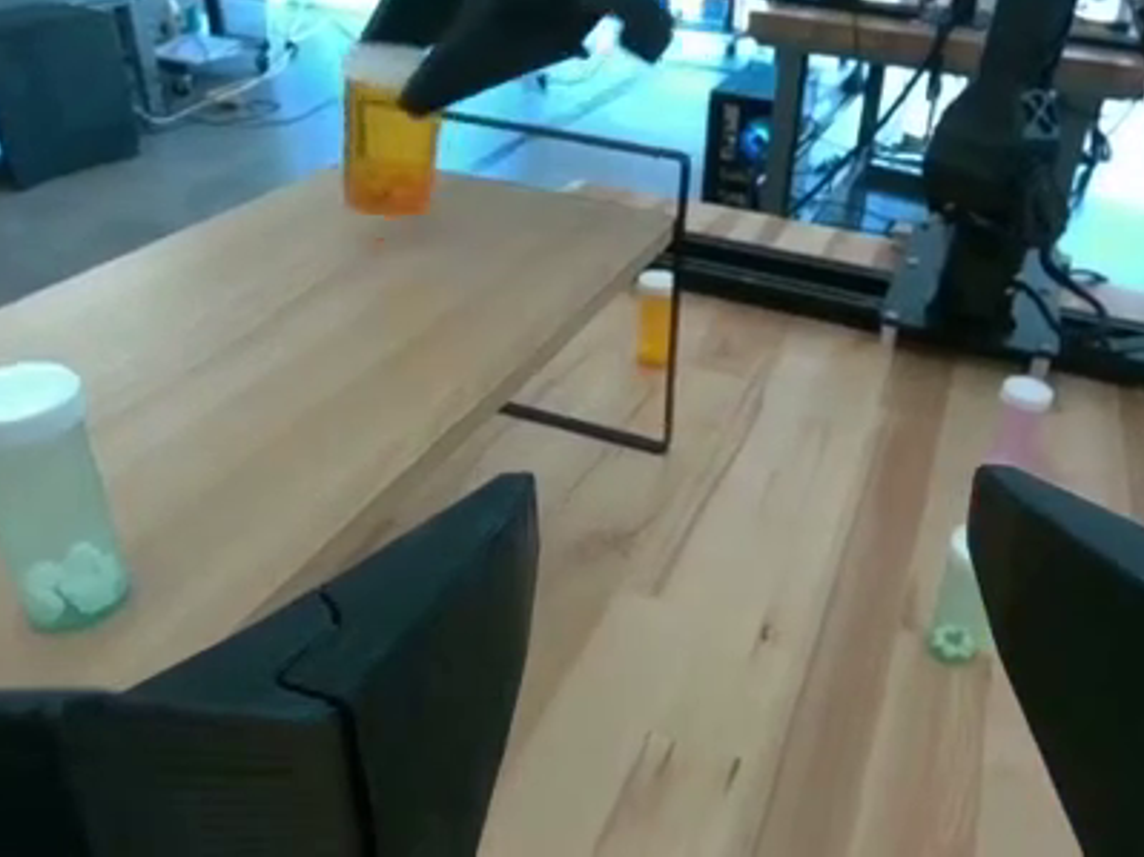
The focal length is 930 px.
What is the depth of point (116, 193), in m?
2.989
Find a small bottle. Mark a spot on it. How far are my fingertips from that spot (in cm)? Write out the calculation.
Where the fingertips would meet: pixel (754, 512), depth ≈ 11.0 cm
Small bottle: pixel (12, 411), depth ≈ 20.4 cm
Ahead = object depth - fingertip depth = 20.4 - 11.0 = 9.4 cm
Right of the fingertips ≈ -15.6 cm
Down from the fingertips ≈ -0.5 cm
Distance = sqrt(ahead^2 + right^2 + down^2) = sqrt(9.4^2 + (-15.6)^2 + (-0.5)^2) = 18.2 cm
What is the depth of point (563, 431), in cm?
56.8
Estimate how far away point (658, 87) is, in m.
4.042
